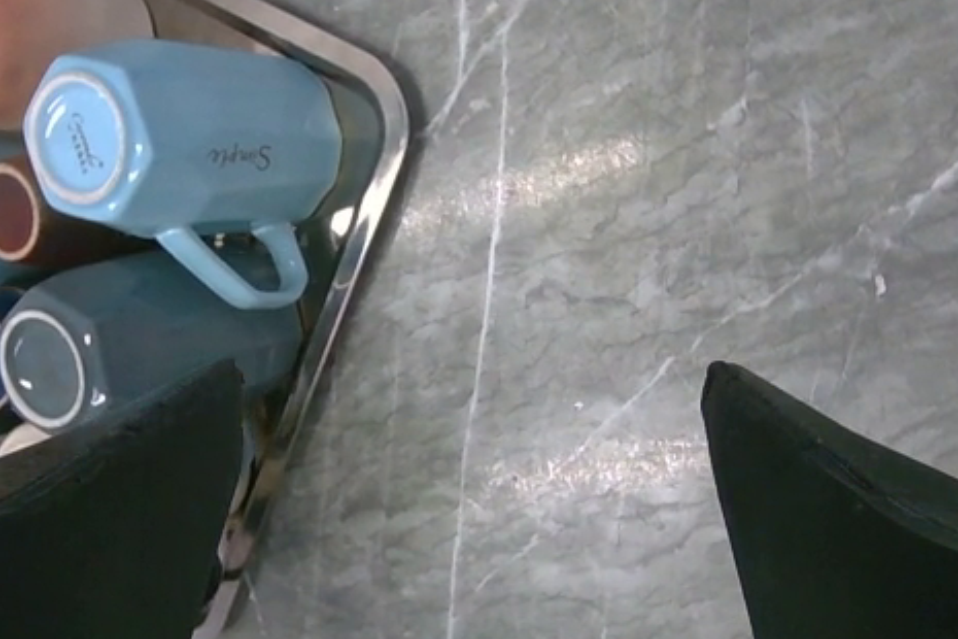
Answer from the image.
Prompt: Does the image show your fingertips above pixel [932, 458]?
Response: Yes.

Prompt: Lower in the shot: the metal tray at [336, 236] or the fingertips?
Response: The fingertips.

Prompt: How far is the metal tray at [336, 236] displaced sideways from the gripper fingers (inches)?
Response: Left 2.9 in.

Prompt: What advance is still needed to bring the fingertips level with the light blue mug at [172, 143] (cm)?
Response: 14.0 cm.

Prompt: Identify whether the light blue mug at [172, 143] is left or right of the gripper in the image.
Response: Left.

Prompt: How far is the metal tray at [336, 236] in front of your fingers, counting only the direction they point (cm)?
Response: 18.0 cm.

